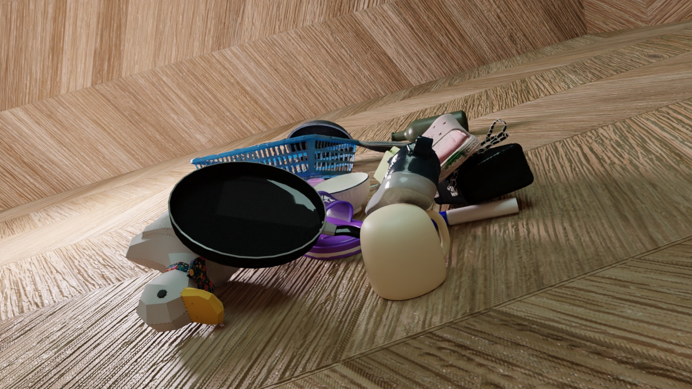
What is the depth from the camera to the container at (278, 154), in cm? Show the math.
Edges: (192, 159), (354, 158)
Physical size across the view ~ 40.6 cm
Size in pixels = sqrt((354 - 192)**2 + (159 - 158)**2) = 162 px
Focal length ~ 500 px
Distance = focal length * physical size / size in pixels = 500 * 40.6 / 162 = 125.3 cm
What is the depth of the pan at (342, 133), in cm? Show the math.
Edges: (292, 144), (405, 145)
Physical size across the view ~ 30.3 cm
Size in pixels = sqrt((405 - 292)**2 + (145 - 144)**2) = 113 px
Distance = focal length * physical size / size in pixels = 500 * 30.3 / 113 = 134.1 cm
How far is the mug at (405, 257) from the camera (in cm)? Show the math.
Edges: (403, 203), (403, 300)
Physical size across the view ~ 12.1 cm
Size in pixels = 300 - 203 = 97 px
Distance = focal length * physical size / size in pixels = 500 * 12.1 / 97 = 62.4 cm
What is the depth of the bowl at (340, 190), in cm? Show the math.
Edges: (313, 187), (370, 187)
Physical size across the view ~ 10.9 cm
Size in pixels = 370 - 313 = 57 px
Distance = focal length * physical size / size in pixels = 500 * 10.9 / 57 = 95.6 cm
